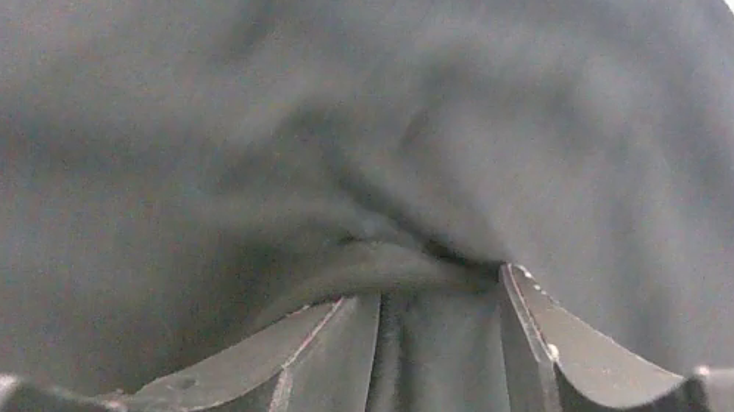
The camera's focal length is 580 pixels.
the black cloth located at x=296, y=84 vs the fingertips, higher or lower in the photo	higher
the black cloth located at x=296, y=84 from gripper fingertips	6 centimeters
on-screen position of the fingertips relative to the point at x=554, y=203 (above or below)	below
